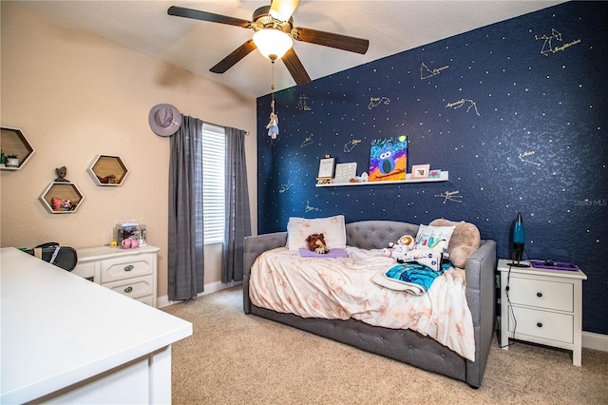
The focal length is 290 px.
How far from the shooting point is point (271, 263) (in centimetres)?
272

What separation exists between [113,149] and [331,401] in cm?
283

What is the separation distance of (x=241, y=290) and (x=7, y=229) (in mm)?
2297

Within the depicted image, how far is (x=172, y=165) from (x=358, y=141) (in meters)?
2.12

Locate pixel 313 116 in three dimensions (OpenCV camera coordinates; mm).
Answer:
(128, -1107, 3781)

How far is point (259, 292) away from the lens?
272cm

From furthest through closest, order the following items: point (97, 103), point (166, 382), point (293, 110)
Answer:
point (293, 110) > point (97, 103) > point (166, 382)

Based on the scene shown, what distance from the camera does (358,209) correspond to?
3.40 metres

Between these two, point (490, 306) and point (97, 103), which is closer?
point (490, 306)

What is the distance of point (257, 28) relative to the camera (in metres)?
1.93

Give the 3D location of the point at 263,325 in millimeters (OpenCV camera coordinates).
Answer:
(-363, 1108, 2645)

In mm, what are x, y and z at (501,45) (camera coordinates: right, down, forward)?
(1718, -1371, 2561)

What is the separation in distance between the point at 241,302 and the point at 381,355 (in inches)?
66.7

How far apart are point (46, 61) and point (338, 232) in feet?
10.0

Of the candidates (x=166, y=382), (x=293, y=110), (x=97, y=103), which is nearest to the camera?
(x=166, y=382)

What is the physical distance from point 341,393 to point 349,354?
454mm

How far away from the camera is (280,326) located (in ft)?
8.62

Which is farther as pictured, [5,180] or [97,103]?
[97,103]

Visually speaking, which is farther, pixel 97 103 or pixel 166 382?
pixel 97 103

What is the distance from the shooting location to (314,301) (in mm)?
2391

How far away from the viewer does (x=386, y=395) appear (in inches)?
66.3

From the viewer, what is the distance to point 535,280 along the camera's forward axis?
6.90 ft

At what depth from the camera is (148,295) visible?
2.67 meters
